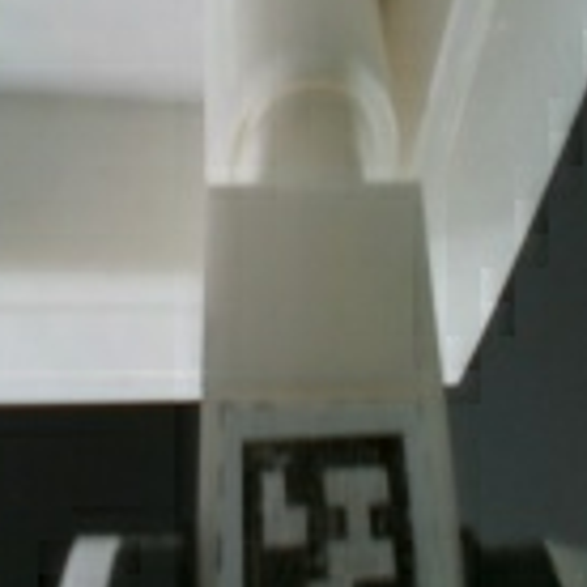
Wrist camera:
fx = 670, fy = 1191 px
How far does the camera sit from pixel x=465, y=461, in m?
Maybe 0.244 meters.
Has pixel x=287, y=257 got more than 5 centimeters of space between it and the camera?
yes
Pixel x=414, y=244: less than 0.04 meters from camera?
no
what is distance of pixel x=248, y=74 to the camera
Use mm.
104 millimeters.
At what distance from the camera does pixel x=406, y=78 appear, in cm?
About 12.0 centimeters.
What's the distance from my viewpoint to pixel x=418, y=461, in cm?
Roughly 7.8 centimeters.
